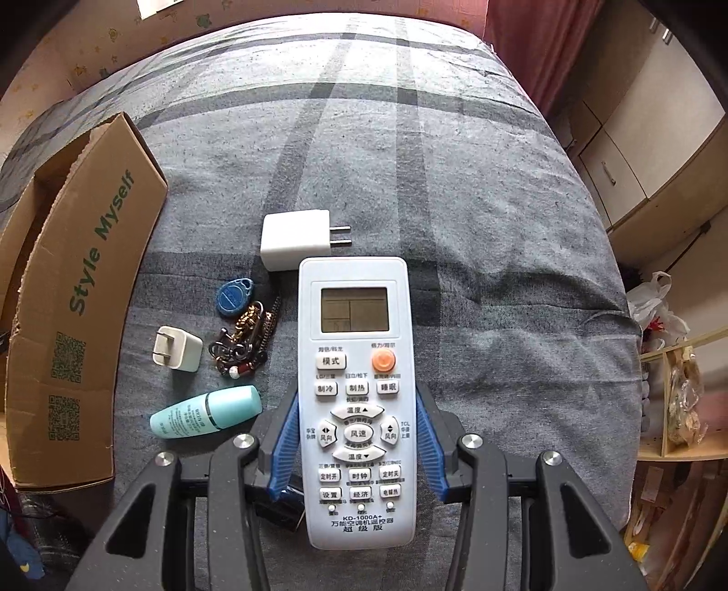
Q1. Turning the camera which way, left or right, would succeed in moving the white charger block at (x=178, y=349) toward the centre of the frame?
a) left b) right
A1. a)

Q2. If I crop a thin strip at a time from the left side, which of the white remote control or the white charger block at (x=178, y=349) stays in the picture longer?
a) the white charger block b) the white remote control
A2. b)

